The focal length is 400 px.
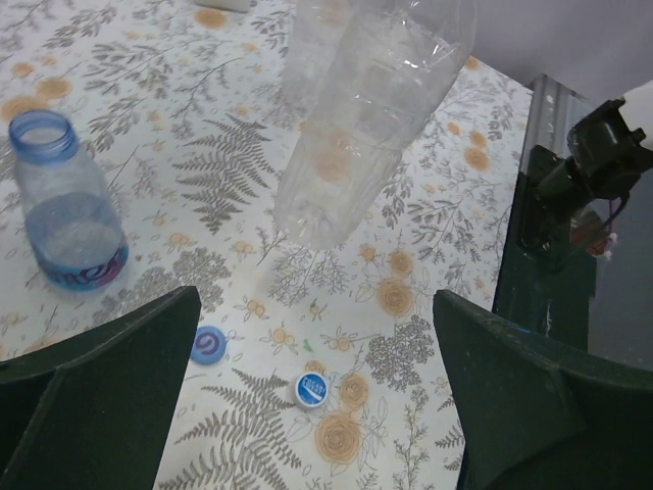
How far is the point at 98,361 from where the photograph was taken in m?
0.084

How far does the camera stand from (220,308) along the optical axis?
356 millimetres

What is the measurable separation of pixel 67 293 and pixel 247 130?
250mm

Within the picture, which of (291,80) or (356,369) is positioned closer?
(356,369)

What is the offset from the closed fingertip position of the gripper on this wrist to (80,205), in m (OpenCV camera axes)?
(-0.144, -0.044, 0.093)

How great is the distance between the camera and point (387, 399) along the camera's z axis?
1.183ft

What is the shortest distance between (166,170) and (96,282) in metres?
0.149

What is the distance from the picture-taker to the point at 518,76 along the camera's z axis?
2.337 feet

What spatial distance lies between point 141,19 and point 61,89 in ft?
0.487

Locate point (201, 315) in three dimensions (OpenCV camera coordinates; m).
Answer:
(-0.102, 0.058, 0.349)

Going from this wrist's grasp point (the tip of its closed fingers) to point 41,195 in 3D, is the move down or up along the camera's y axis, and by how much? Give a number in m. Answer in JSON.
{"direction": "up", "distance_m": 0.049}

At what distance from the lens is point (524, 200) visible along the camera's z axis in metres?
0.533

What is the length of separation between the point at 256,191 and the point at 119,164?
0.136 metres

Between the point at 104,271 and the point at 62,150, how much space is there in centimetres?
10.5

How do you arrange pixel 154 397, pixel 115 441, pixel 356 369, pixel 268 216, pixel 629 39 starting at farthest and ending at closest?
pixel 629 39 > pixel 268 216 > pixel 356 369 > pixel 154 397 > pixel 115 441

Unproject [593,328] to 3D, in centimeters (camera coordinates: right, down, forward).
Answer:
(32.7, 9.4, 47.0)

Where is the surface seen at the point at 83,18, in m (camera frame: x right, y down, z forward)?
(-0.276, -0.270, 0.464)

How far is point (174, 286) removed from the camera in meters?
0.353

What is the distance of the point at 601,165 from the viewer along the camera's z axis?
42.8 centimetres

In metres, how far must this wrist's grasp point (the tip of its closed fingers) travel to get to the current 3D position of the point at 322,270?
0.253

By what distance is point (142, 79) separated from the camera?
44.8 cm

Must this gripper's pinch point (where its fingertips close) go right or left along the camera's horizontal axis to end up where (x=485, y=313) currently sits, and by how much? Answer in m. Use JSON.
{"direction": "right", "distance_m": 0.049}

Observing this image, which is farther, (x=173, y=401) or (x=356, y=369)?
(x=356, y=369)

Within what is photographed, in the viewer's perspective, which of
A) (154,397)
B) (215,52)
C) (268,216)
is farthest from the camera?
(215,52)

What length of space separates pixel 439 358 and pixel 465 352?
11.71 inches

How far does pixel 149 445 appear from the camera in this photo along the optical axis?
0.357ft

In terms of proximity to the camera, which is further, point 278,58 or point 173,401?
point 278,58
